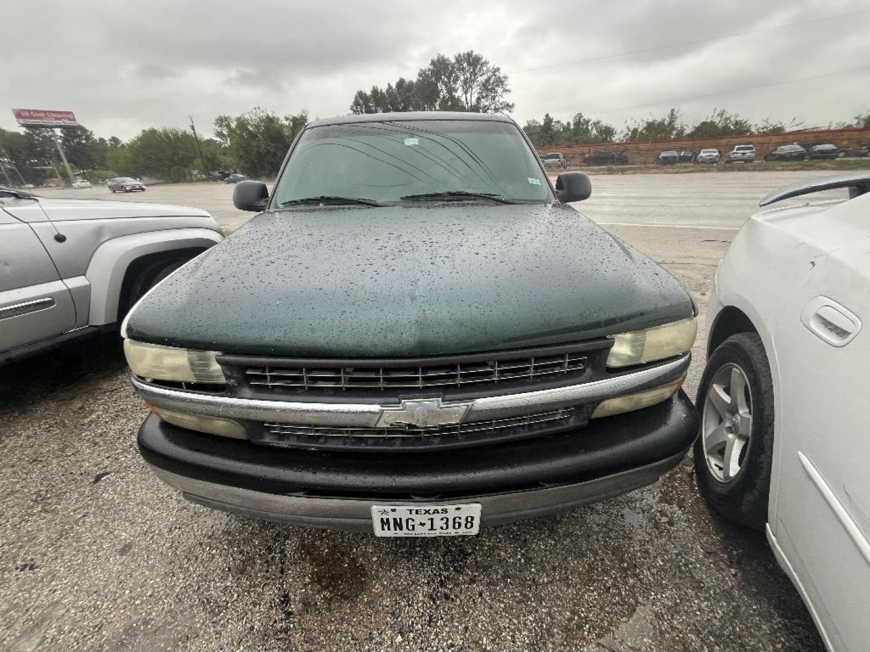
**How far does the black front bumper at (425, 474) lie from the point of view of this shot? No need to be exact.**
roughly 1.5 m

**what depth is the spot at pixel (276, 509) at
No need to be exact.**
roughly 1.6 m

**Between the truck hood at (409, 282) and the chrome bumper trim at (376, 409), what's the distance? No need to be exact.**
roughly 0.4 m

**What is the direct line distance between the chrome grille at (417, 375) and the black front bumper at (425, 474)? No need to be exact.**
roughly 0.3 m

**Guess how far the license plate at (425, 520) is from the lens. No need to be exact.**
roughly 1.5 m

